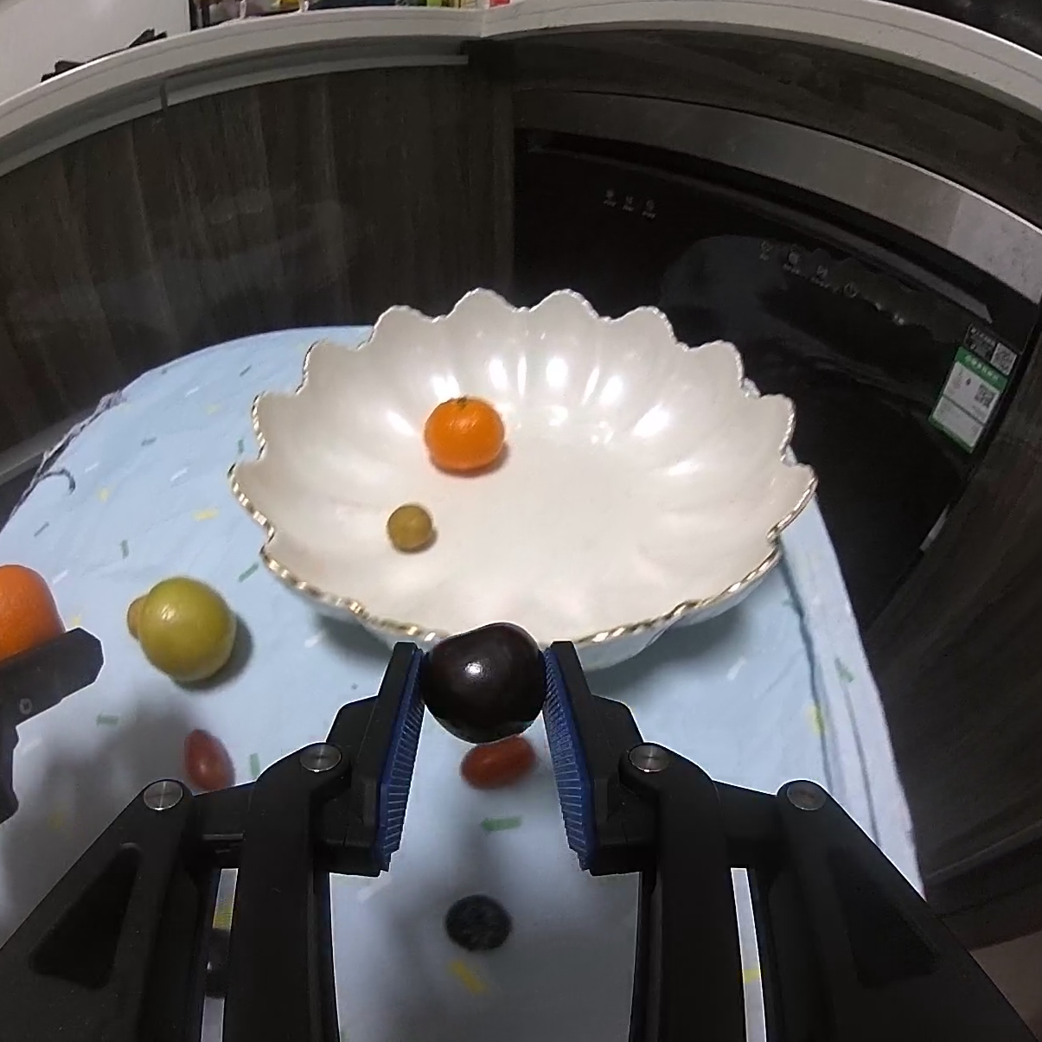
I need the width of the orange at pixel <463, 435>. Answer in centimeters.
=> Close to 4.5 cm.
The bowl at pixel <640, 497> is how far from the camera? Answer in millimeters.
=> The depth is 289 mm.
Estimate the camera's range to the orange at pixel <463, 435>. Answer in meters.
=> Roughly 0.291 m from the viewpoint.
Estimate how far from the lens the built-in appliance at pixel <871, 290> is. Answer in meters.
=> I'd say 0.285 m.
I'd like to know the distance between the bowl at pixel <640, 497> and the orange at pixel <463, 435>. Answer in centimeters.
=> Roughly 10.4 cm in a straight line.
